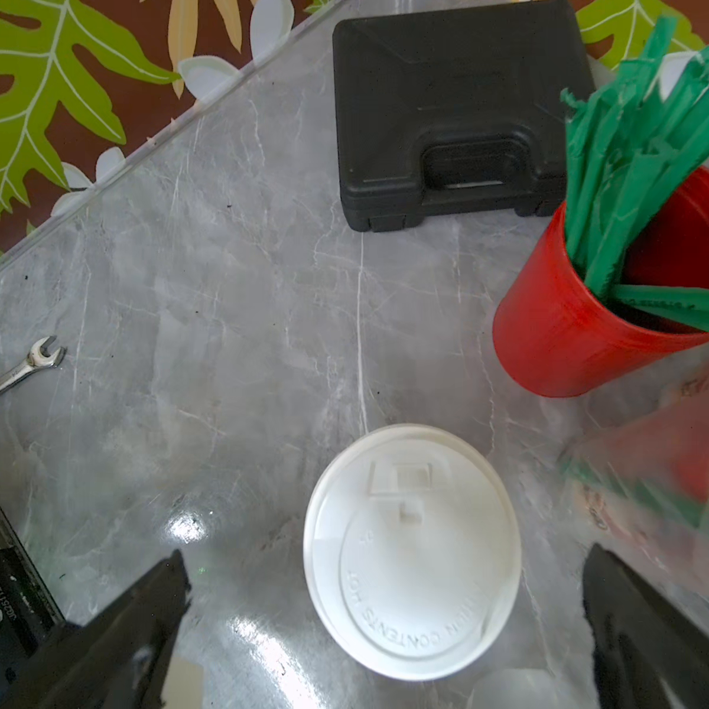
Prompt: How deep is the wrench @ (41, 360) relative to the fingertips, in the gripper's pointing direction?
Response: 258 millimeters

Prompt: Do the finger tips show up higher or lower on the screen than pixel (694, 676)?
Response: higher

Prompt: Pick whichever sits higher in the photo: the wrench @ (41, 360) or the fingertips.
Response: the wrench @ (41, 360)

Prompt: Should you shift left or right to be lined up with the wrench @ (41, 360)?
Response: left

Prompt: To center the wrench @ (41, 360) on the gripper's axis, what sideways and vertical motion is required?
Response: left 309 millimeters, down 80 millimeters

